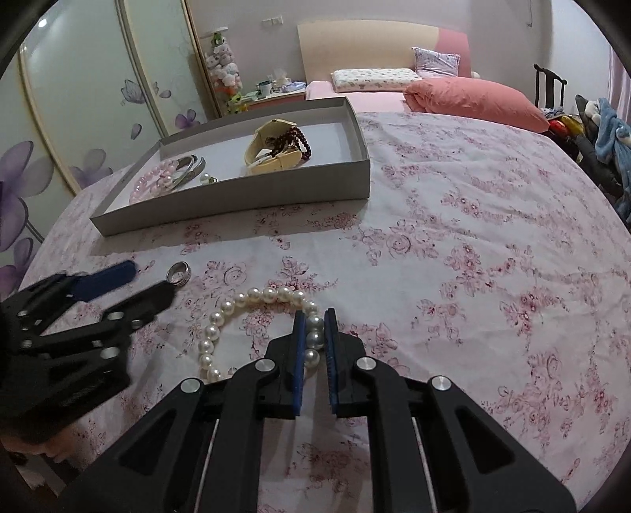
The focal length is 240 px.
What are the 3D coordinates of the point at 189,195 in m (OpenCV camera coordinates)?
(-0.106, -0.051, 0.181)

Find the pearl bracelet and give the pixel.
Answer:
(252, 316)

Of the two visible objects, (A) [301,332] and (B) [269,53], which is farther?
(B) [269,53]

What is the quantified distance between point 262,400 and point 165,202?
193mm

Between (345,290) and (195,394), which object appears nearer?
(195,394)

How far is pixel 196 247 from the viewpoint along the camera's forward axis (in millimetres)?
181

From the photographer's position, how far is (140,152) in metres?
1.049

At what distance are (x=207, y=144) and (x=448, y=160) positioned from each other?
33.6cm

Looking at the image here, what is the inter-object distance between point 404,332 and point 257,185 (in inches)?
5.63

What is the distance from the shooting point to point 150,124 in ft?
3.552

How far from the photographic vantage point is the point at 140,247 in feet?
0.645

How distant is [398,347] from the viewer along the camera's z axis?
113 mm

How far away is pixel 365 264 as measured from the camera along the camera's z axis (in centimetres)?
14.8

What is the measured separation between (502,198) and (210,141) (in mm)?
389

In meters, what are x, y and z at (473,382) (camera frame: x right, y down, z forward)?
(0.080, 0.063, 0.091)

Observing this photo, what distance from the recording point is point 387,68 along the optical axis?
148.8 centimetres

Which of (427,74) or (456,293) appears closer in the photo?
(456,293)

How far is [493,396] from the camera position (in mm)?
83
